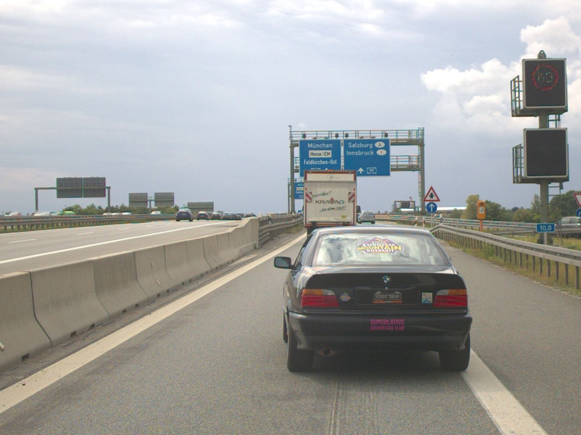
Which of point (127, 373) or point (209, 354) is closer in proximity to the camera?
point (127, 373)

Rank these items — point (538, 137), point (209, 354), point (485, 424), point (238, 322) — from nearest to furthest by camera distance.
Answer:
point (485, 424), point (209, 354), point (238, 322), point (538, 137)

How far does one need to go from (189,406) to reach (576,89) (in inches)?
1352

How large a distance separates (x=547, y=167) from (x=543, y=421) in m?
34.3

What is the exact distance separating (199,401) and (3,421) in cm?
164

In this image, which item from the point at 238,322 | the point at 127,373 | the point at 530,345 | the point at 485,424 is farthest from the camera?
the point at 238,322

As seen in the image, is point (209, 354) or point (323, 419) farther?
point (209, 354)

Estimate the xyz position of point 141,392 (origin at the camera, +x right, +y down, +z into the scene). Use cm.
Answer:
(-122, 143, 1095)

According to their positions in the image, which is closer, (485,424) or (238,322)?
(485,424)

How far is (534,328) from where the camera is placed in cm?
1720

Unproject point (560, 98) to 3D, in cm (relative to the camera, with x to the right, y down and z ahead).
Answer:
(876, -384, 4308)

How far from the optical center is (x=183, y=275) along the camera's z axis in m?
24.8

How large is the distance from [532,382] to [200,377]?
9.70 feet

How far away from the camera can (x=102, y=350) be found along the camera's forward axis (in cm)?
1420

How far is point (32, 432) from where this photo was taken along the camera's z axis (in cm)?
909

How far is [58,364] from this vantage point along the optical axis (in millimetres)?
12979

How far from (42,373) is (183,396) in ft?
6.74

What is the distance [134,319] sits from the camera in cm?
1824

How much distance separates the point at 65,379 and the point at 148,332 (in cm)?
453

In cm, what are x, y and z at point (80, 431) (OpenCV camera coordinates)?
(-142, 144, 904)

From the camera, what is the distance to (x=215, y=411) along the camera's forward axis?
10.1 meters

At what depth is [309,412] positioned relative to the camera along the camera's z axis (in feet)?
32.9

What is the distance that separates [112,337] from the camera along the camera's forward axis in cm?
1563
